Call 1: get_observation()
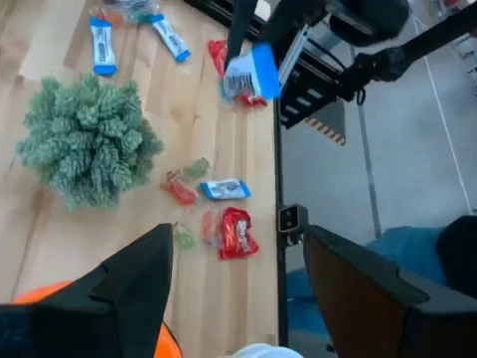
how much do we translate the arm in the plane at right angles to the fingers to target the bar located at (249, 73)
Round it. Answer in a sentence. Aligning the claw with the bar located at (249, 73) in the end effector's frame takes 0.02m right and 0.05m up.
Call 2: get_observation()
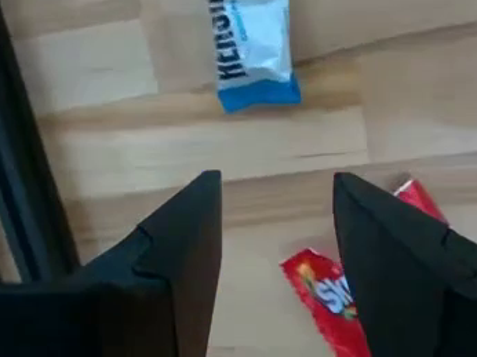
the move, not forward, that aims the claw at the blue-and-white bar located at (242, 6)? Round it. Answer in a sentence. To point right at the blue-and-white bar located at (242, 6), I need to shift 0.01m left and 0.04m up.
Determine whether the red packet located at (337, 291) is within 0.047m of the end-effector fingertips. no
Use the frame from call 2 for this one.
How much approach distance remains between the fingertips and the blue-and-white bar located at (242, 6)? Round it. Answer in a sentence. Projected onto the approach axis, the distance from the fingertips to the blue-and-white bar located at (242, 6) comes to 0.07m.
